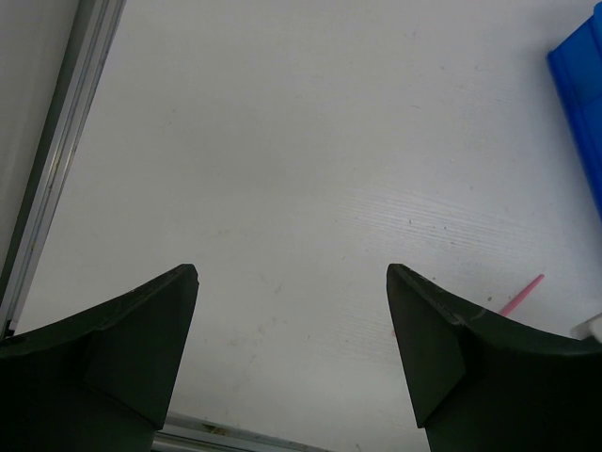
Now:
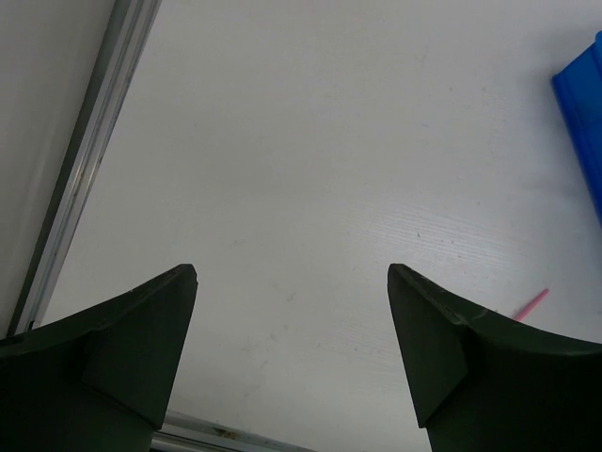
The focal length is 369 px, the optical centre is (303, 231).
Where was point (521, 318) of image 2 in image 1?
[516, 305]
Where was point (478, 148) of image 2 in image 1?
[471, 130]
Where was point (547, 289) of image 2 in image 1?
[543, 275]
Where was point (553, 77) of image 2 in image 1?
[549, 54]
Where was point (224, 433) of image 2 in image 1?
[213, 429]
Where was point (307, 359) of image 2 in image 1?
[296, 351]
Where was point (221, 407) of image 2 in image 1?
[209, 403]
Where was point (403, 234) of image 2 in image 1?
[394, 220]
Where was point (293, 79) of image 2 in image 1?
[276, 60]
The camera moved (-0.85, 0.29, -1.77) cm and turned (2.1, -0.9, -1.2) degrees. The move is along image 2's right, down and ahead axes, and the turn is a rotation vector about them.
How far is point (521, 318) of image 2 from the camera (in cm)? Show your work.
In image 1: (516, 305)
Lens distortion: small
With the camera's turn undone = (516, 305) rotated by (-2.1, 0.9, 1.2) degrees = (524, 325)
Disparity in y = 325 - 318 = 7 px, too small to triangulate
Depth ~ 44.5 cm
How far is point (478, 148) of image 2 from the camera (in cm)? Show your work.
In image 1: (471, 130)
Lens distortion: small
With the camera's turn undone = (471, 130) rotated by (-2.1, 0.9, 1.2) degrees = (478, 147)
Disparity in y = 147 - 148 = -1 px, too small to triangulate
Depth ~ 48.1 cm
